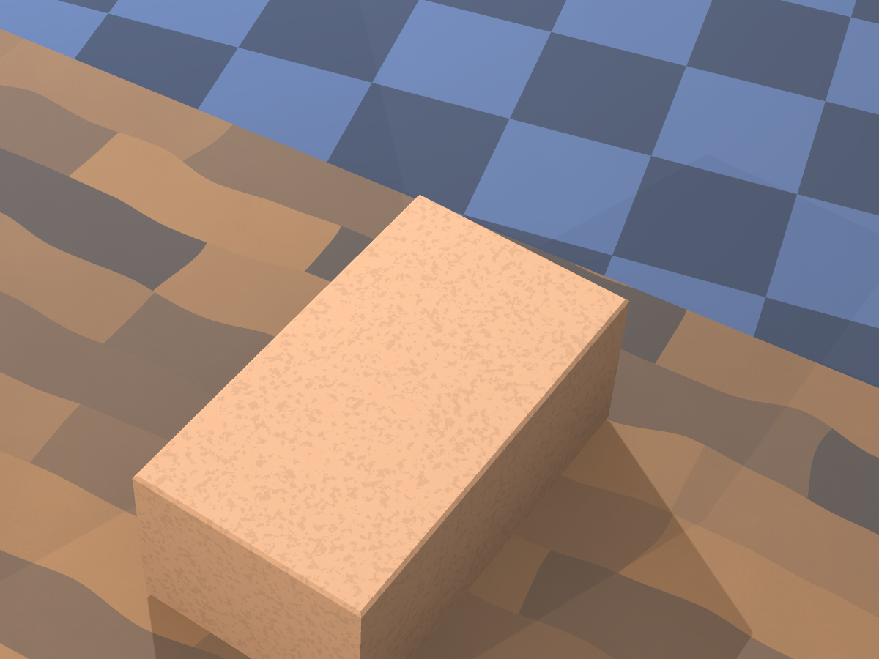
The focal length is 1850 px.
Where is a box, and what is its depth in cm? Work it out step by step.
Position in the image: (381, 445)
Endpoints: (217, 636), (529, 250)
Size in the image = sqrt((529 - 217)**2 + (636 - 250)**2) = 496 px
Actual size ~ 11.4 cm
Distance = focal length * actual size / size in the image = 1850 * 11.4 / 496 = 42.5 cm
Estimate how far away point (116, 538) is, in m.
0.43
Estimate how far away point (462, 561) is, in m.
0.41
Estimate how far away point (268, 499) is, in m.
0.38
